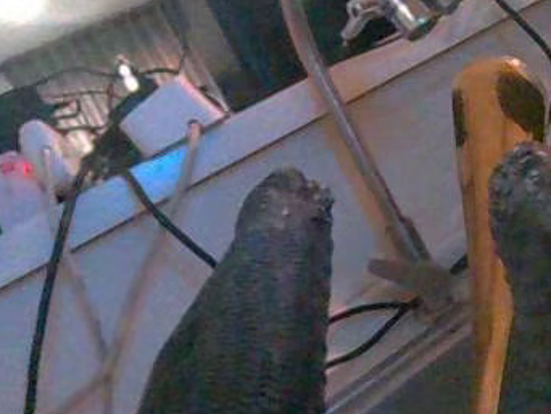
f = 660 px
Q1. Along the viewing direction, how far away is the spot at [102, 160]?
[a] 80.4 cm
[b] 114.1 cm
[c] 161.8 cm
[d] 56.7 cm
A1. [d]

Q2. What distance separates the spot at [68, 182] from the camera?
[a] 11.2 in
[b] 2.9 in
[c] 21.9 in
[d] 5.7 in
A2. [c]

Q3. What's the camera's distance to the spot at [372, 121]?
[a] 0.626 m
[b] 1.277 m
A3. [a]

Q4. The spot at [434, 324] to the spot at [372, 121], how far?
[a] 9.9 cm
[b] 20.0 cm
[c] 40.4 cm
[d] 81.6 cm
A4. [b]

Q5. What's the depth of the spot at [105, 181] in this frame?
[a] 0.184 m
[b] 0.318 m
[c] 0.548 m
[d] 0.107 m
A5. [c]

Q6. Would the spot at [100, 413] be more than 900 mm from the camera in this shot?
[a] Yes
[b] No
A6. [b]

